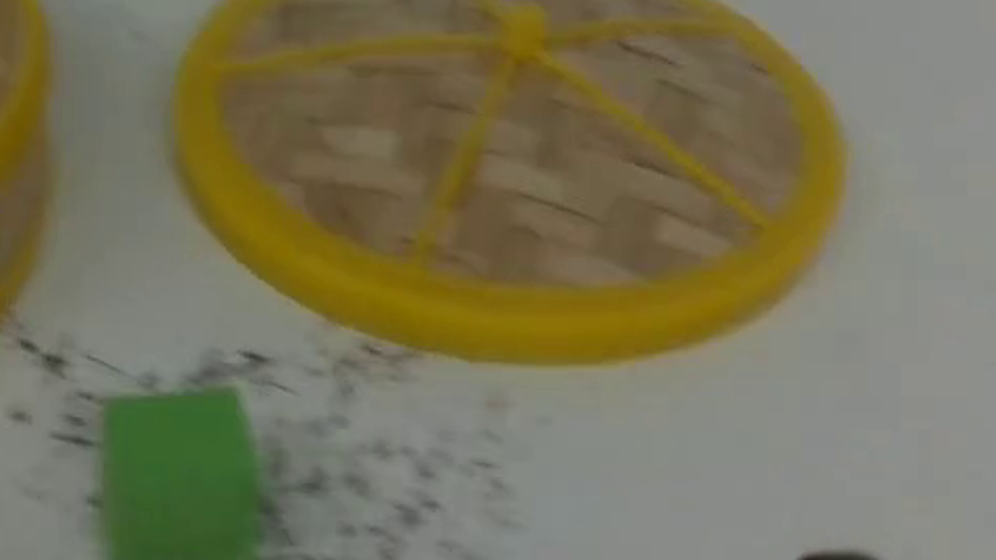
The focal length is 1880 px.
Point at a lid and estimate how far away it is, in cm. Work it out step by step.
Location: (513, 152)
Opposite edges: (175, 108), (838, 190)
Apparent span = sqrt((838 - 175)^2 + (190 - 108)^2) = 668 px
Actual span: about 21.0 cm
Distance from the camera = focal length * actual span / apparent span = 1880 * 21.0 / 668 = 59.1 cm
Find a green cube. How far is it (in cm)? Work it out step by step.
Location: (181, 467)
Opposite edges: (101, 495), (260, 479)
Apparent span = sqrt((260 - 101)^2 + (495 - 479)^2) = 160 px
Actual span: about 3.9 cm
Distance from the camera = focal length * actual span / apparent span = 1880 * 3.9 / 160 = 45.8 cm
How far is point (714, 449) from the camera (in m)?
0.52
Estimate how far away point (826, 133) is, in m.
0.61
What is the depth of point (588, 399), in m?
0.53
